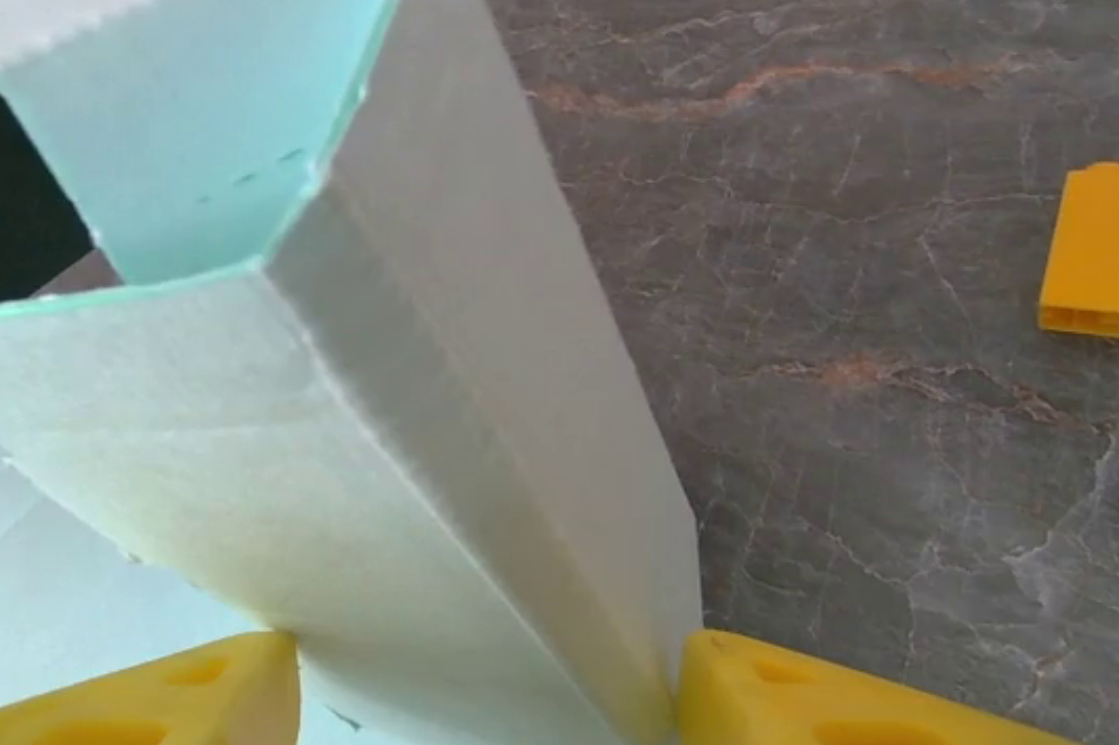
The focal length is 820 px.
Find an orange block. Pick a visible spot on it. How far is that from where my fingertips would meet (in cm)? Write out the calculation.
Where the fingertips would meet: pixel (488, 669), depth ≈ 9.3 cm
Orange block: pixel (1096, 252), depth ≈ 19.8 cm
Ahead = object depth − fingertip depth = 19.8 − 9.3 = 10.5 cm
Right of the fingertips ≈ 14.9 cm
Down from the fingertips ≈ -6.1 cm
Straight-line distance = √(ahead² + right² + down²) = √(10.5² + 14.9² + (-6.1)²) = 19.2 cm
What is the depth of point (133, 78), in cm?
6.4
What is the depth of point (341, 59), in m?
0.066
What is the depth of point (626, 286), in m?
0.282
